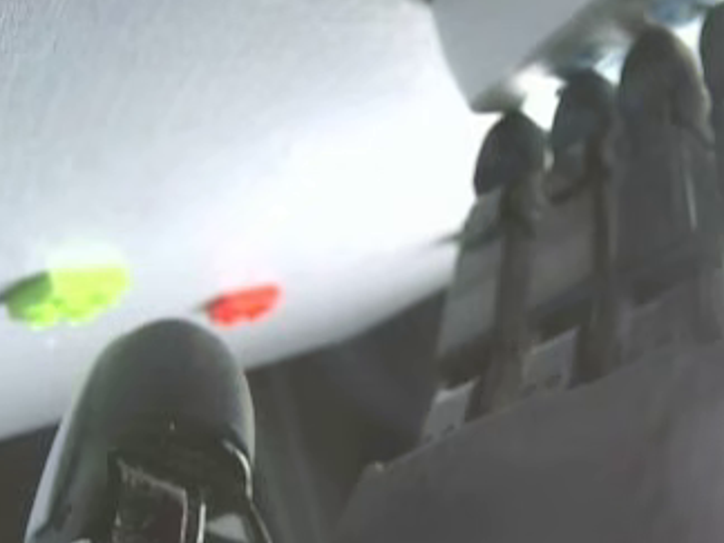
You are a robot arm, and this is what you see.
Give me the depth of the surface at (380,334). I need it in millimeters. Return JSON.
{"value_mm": 903}
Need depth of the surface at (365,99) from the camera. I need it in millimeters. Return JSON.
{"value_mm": 253}
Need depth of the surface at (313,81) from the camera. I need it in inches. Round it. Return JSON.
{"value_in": 9}
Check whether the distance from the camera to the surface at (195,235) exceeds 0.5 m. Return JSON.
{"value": false}
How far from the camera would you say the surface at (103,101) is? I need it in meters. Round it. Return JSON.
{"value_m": 0.20}
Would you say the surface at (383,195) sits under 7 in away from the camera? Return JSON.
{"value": false}
